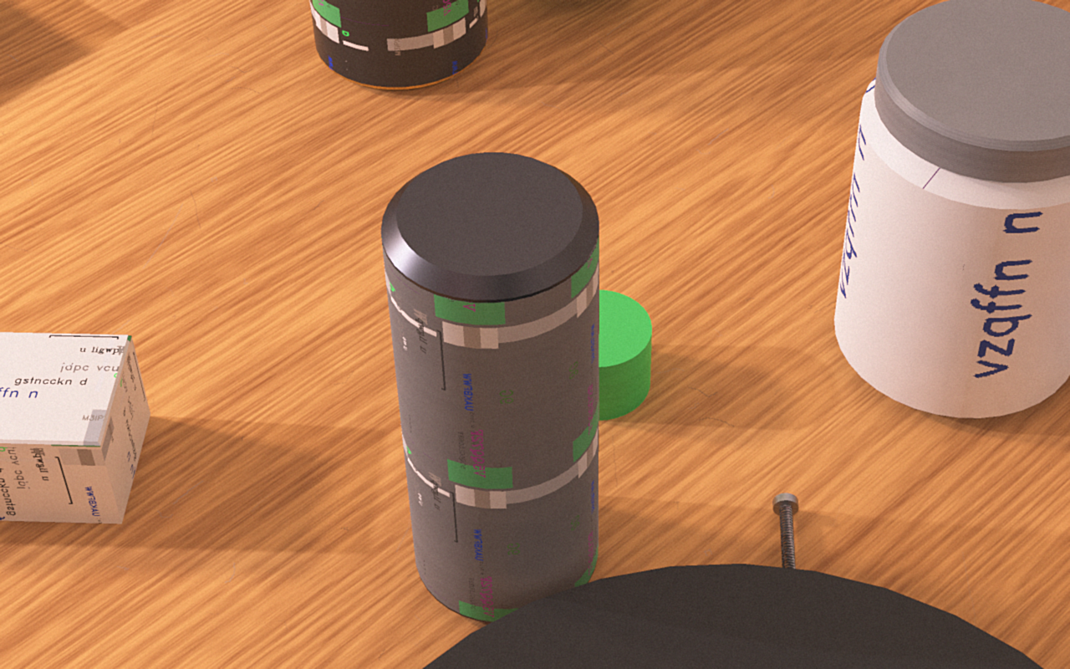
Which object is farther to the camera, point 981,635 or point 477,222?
point 981,635

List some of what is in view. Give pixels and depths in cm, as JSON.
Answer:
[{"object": "jar", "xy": [962, 211], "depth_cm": 52.7}, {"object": "bolt", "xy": [786, 513], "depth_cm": 55.8}]

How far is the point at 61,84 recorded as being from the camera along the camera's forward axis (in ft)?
2.361

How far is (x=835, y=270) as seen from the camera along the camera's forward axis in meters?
0.639

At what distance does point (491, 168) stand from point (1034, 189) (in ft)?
0.511

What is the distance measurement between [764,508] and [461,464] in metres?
0.118

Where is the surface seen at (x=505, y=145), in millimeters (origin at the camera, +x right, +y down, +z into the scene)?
(-11, -68, 689)

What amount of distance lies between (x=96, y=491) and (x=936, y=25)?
27.8 cm

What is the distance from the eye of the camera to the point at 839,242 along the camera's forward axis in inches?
25.52

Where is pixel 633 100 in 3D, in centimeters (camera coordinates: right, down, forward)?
(3.6, -8.6, 70.5)

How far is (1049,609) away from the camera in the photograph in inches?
21.21

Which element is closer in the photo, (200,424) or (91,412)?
(91,412)

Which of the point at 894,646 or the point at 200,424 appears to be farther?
the point at 200,424

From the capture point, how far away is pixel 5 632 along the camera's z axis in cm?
54.1

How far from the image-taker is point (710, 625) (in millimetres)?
519

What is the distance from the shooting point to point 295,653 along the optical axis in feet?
1.750

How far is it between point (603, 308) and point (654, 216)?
0.077 m

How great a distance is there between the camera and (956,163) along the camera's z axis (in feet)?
1.709
